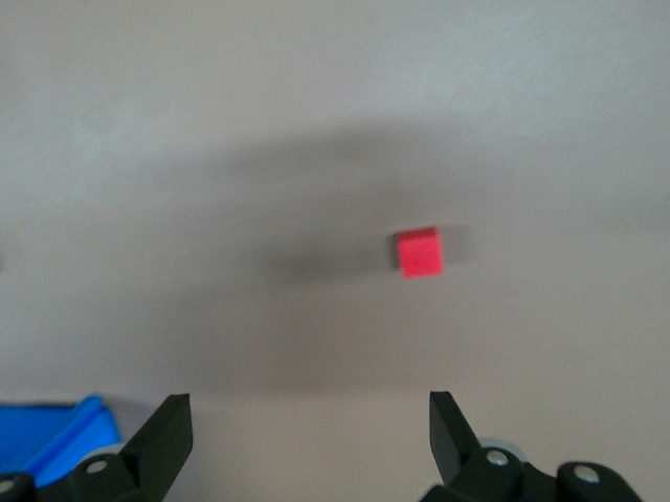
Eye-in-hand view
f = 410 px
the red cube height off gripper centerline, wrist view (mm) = up 43
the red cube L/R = right
